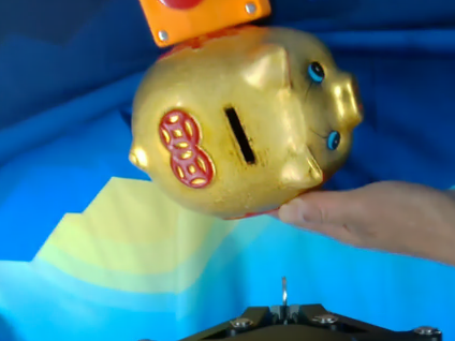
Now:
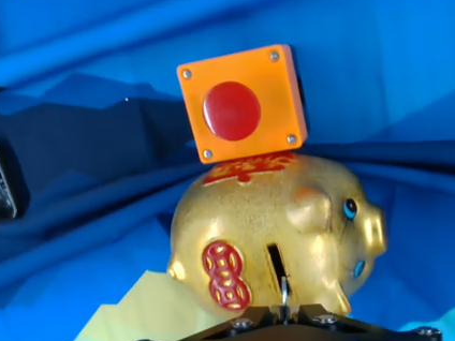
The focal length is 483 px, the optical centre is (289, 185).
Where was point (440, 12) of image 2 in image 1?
out of view
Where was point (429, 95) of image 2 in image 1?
out of view
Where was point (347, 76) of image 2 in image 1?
out of view
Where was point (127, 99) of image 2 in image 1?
out of view
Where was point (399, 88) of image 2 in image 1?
out of view
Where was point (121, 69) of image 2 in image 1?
out of view
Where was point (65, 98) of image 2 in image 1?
out of view
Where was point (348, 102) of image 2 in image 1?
out of view
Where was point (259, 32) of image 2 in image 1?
out of view
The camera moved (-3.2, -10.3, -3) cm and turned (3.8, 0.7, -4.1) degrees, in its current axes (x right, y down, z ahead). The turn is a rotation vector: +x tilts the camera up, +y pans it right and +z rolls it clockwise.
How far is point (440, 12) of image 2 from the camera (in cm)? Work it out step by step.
Same point in image 1: out of view, so can't triangulate
Estimated depth ≈ 36.8 cm
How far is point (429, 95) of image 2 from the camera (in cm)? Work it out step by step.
Same point in image 1: out of view, so can't triangulate
Estimated depth ≈ 38.6 cm
